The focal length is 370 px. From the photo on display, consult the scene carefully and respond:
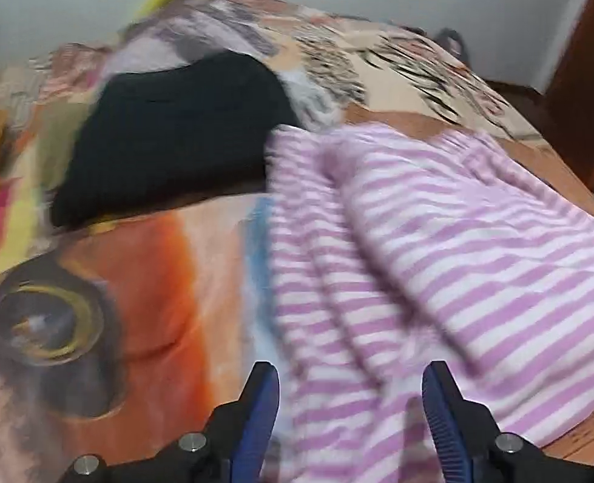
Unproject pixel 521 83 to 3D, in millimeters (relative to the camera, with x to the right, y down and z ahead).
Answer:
(1392, -1073, 1939)

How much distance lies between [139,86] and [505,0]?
1.987 meters

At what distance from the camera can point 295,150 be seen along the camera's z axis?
291 mm

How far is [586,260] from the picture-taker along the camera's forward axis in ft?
0.608

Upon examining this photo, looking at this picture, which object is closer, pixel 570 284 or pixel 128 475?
pixel 128 475

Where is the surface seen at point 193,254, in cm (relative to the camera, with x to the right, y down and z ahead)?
(-8.1, 0.9, 28.4)

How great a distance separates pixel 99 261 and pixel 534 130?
641 millimetres

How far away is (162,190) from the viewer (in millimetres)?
318

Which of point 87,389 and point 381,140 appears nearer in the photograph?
point 87,389

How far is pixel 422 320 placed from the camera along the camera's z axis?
0.160 m

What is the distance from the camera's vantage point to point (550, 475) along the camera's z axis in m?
0.052

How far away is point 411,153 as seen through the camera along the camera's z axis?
0.258 m

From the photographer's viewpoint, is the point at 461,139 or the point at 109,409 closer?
the point at 109,409

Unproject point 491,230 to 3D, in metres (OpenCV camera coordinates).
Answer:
(0.108, -0.008, 0.189)

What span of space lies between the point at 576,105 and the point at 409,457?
7.836 feet

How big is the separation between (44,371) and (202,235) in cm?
16.4

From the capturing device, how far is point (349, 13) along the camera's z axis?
1445mm

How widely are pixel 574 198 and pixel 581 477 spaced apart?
500 mm

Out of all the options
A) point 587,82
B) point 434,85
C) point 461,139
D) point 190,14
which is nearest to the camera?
point 461,139

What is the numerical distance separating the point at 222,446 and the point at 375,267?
13.9 cm

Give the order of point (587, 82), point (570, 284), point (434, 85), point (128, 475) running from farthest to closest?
point (587, 82) → point (434, 85) → point (570, 284) → point (128, 475)

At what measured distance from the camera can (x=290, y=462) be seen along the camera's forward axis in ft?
0.505

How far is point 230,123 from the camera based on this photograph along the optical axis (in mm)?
351
